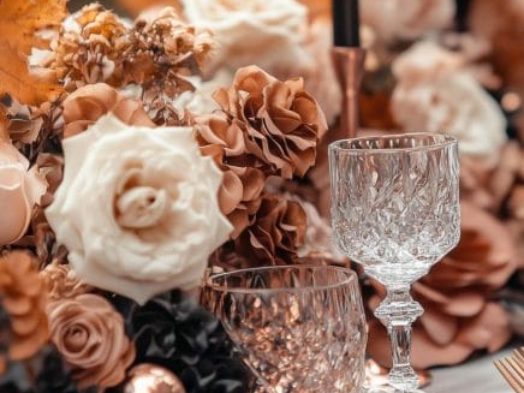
Query: Estimate depth: the copper candle holder @ (349,85).
Result: 4.7 feet
